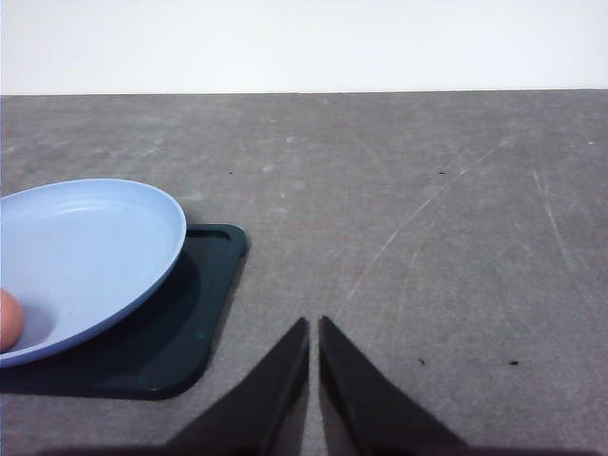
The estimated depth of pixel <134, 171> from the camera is 47.5 cm.
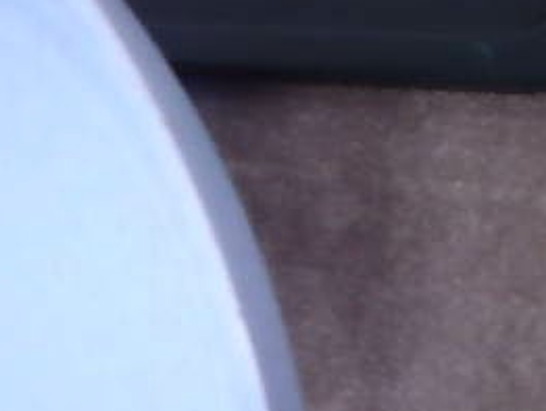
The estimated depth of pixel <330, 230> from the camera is 23.0 cm.
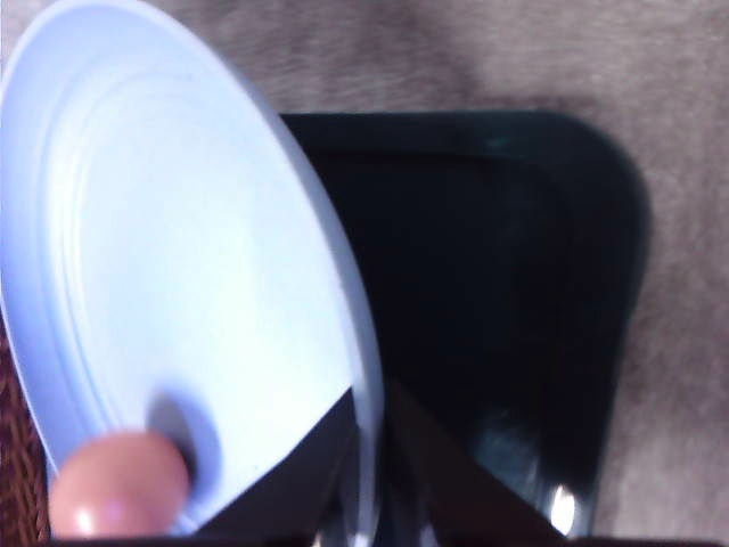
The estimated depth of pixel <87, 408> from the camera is 21.8 cm.
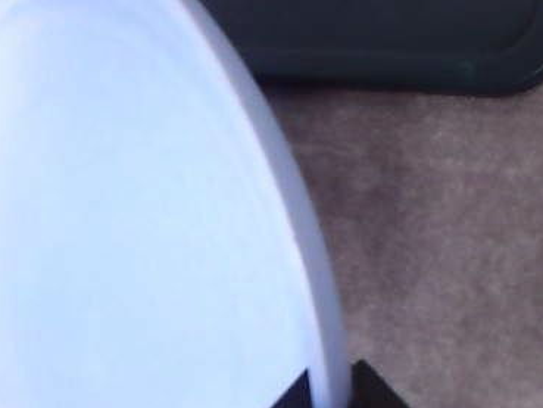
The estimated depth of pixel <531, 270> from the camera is 19.6 cm.
